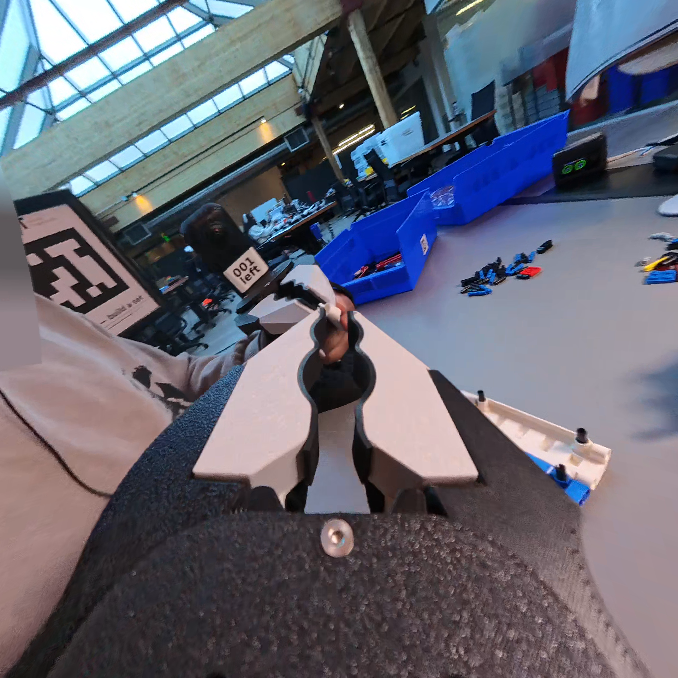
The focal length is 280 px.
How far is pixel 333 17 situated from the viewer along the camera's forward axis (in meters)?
4.020

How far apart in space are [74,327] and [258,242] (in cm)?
415.5

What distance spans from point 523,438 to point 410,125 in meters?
4.838

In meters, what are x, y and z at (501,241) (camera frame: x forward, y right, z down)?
(0.473, 0.271, -0.163)

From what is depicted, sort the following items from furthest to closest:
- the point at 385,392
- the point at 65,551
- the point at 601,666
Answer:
1. the point at 65,551
2. the point at 385,392
3. the point at 601,666

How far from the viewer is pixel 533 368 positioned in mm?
242

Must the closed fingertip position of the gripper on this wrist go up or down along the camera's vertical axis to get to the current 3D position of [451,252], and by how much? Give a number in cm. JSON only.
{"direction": "up", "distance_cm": 15.0}

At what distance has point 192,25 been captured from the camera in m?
4.660

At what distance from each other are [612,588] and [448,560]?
6.00 inches

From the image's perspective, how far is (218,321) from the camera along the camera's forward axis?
4565 mm

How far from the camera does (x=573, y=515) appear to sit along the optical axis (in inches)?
5.67

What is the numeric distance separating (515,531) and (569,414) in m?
0.191

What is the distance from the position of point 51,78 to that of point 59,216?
588.9 cm

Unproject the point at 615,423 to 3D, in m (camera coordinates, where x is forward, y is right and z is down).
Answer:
(0.180, 0.174, 0.053)

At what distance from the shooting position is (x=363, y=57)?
14.175 ft

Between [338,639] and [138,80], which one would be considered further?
[138,80]

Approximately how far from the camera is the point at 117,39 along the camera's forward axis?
399.6cm

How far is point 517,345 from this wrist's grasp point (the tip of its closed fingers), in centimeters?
20.9

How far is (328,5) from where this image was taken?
12.997 feet

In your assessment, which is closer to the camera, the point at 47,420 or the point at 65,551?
the point at 65,551

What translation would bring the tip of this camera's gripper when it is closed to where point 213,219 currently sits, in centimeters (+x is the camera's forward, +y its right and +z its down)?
(9.7, -11.0, -9.1)

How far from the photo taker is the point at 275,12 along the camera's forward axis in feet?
12.700

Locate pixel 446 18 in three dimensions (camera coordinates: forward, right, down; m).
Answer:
(4.460, 1.692, -5.030)

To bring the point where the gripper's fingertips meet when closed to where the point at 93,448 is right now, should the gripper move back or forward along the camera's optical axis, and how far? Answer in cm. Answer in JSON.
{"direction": "forward", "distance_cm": 3.1}

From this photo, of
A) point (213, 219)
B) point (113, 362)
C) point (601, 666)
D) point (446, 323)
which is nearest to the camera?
point (601, 666)

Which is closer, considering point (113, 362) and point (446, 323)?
point (113, 362)

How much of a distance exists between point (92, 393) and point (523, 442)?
312mm
